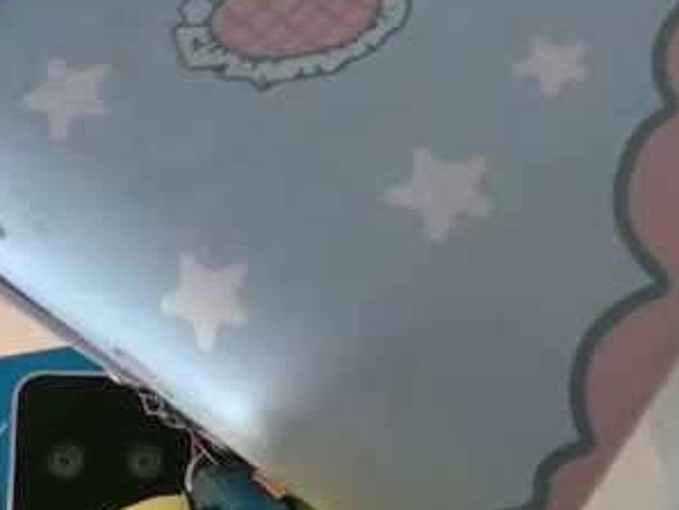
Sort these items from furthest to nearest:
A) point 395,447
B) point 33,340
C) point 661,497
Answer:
1. point 33,340
2. point 661,497
3. point 395,447

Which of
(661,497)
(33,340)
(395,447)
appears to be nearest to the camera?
(395,447)

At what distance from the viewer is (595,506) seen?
420 millimetres

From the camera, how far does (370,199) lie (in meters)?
0.063

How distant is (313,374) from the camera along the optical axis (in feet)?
0.200

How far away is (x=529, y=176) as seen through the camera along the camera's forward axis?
0.063m

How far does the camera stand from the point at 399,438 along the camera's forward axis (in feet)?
0.197

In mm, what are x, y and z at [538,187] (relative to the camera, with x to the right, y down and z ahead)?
(14, -5, 62)

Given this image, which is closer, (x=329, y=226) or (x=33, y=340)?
(x=329, y=226)

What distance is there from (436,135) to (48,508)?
0.162 m

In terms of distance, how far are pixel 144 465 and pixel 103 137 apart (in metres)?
0.153

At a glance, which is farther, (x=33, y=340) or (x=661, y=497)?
(x=33, y=340)

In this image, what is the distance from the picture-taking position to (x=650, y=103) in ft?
0.208

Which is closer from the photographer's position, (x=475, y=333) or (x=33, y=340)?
(x=475, y=333)

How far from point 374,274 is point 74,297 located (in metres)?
0.023

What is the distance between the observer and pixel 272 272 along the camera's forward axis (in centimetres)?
6.2

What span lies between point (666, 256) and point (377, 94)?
0.023 metres

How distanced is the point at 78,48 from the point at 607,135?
39 mm

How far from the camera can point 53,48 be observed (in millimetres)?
67

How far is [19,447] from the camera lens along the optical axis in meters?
0.197

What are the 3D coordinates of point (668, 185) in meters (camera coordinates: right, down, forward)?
(0.022, -0.005, 0.062)

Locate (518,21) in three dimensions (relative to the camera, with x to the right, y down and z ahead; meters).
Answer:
(0.013, -0.017, 0.066)

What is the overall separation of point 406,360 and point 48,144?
3.1 centimetres
